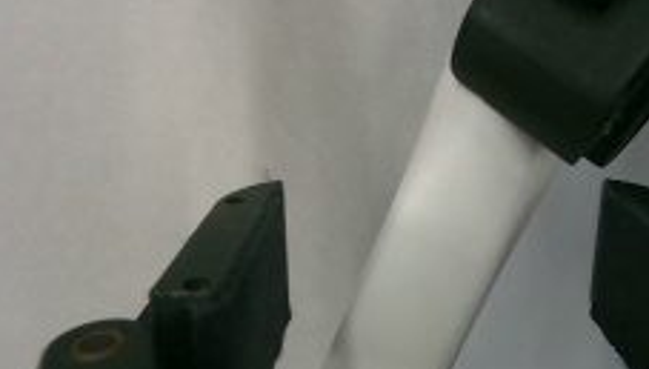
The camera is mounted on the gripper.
the depth at the spot at [75, 264]?
A. 79 mm B. 168 mm
B
Would the spot at [330, 327] be farther from the viewpoint than the spot at [590, 98]?
A. Yes B. No
A
For this photo, is the spot at [507, 307] or the spot at [18, 27] closer to the camera?
A. the spot at [507, 307] B. the spot at [18, 27]
A
What depth would a depth sensor at the camera report for the spot at [184, 61]?
A. 337 mm B. 1236 mm C. 646 mm D. 176 mm
D
depth from camera for the spot at [190, 44]
A. 126 mm B. 177 mm
B
How far is the spot at [75, 264] from the spot at [330, 327]?
A. 284 mm B. 580 mm C. 68 mm D. 139 mm
C
Estimate how far the spot at [190, 44] lies from the spot at [184, 61] in the physical scene. Roughly is fine.
5 mm
